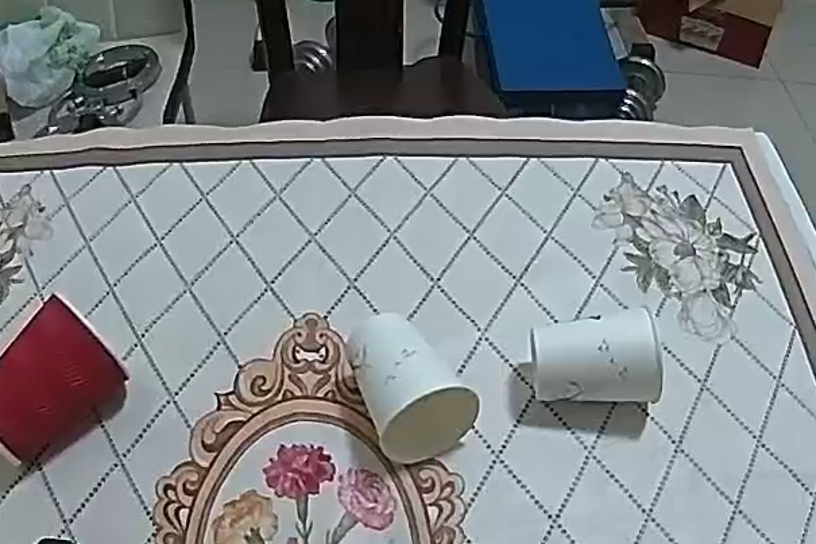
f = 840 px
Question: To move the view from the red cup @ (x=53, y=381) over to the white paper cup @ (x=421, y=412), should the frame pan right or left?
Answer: right

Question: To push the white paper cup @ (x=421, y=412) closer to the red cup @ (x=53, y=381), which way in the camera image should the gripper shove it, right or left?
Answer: left

